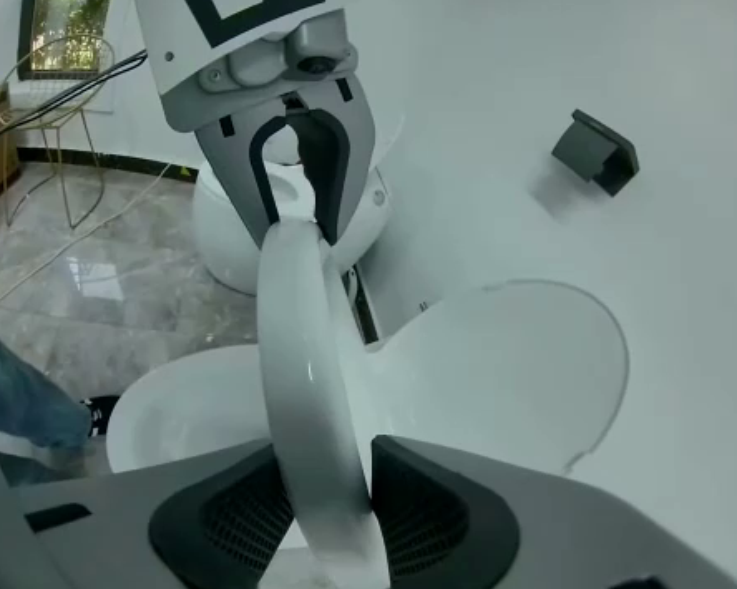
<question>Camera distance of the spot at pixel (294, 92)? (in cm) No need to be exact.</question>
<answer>About 11 cm</answer>
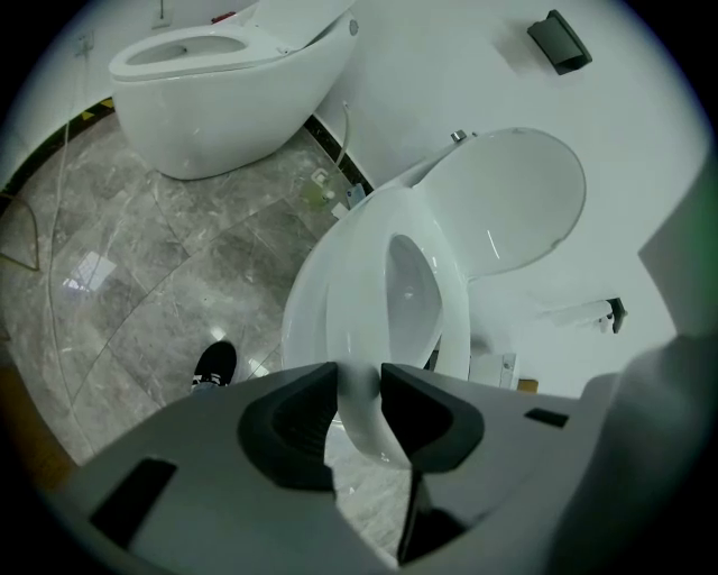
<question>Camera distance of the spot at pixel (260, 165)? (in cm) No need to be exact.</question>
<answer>About 55 cm</answer>
